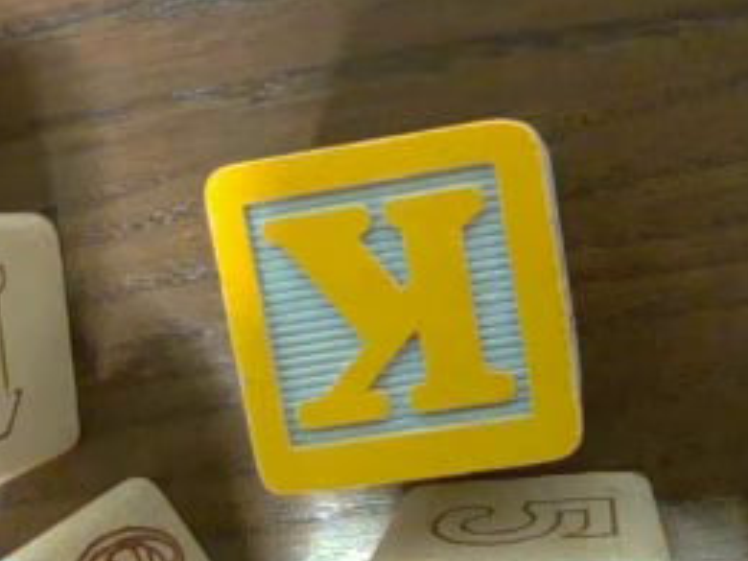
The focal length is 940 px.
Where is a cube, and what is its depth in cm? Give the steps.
Pixel: (389, 251)
Opposite edges: (370, 141), (428, 475)
Apparent span = sqrt((428 - 370)^2 + (475 - 141)^2) = 339 px
Real span: about 3.0 cm
Depth = focal length * real span / apparent span = 940 * 3.0 / 339 = 8.3 cm
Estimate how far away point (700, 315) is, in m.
0.110
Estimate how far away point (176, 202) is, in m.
0.114
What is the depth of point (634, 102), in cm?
10.7
